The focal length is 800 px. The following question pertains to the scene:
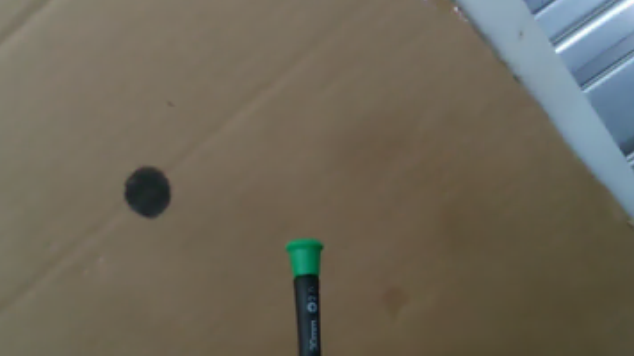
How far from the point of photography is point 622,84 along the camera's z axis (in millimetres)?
355

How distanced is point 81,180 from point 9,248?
0.151 ft

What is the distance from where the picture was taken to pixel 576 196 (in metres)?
0.357

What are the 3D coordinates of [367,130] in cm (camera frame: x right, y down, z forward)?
(2.2, -2.1, 35.1)

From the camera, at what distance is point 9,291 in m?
0.368

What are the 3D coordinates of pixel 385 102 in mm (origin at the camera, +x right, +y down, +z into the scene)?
(30, -33, 349)

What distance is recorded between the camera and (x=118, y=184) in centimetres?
35.7

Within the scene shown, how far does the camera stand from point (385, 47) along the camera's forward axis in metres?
0.344

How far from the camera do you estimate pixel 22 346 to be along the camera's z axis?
1.227 ft

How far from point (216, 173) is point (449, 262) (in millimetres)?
112

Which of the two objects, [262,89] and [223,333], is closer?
[262,89]

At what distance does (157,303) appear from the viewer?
0.368 m

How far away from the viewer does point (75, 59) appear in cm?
34.6

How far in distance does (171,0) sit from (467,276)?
0.582 ft

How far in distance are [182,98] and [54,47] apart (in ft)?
0.190

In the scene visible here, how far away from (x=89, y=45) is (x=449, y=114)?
0.515 ft

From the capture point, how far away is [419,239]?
1.181 ft

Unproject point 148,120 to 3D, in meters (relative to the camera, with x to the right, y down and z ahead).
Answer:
(-0.073, -0.025, 0.351)

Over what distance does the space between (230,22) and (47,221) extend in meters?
0.121
